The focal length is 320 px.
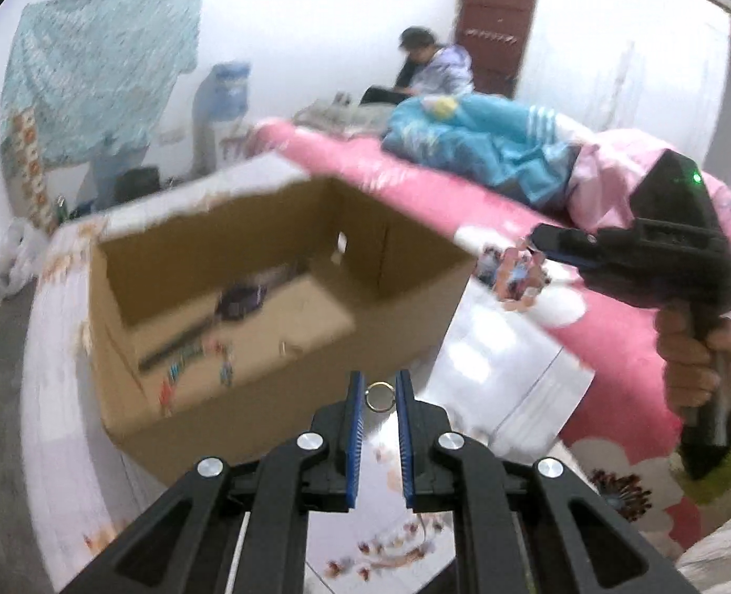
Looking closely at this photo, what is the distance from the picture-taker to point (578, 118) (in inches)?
72.68

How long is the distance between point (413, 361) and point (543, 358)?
0.155 metres

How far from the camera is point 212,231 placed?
0.309m

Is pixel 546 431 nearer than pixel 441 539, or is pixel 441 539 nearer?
pixel 441 539

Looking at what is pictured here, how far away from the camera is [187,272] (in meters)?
0.314

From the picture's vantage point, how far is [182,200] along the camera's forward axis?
55.4 cm

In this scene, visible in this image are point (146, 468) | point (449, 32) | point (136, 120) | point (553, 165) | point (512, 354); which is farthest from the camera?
point (449, 32)

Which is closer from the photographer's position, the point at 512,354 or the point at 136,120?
the point at 512,354

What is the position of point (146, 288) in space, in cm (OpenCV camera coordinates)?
(-23.4, -1.0, 28.7)

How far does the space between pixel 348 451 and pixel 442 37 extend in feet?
11.039

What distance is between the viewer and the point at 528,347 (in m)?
0.332

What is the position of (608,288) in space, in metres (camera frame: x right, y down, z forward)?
(0.195, -0.007, 0.206)

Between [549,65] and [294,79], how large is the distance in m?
2.031

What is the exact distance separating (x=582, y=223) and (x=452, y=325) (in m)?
0.480

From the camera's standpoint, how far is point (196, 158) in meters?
1.802

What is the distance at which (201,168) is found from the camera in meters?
1.873

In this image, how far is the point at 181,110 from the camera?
1528 millimetres

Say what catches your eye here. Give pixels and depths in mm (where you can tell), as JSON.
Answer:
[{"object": "pink quilt", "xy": [631, 330], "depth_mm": 348}, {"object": "white floral table", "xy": [505, 367], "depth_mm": 317}, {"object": "box floor", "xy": [232, 330], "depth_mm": 316}, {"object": "seated person", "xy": [431, 67], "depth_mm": 1504}, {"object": "small gold ring", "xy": [380, 397]}, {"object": "open cardboard box", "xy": [284, 304], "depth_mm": 356}]
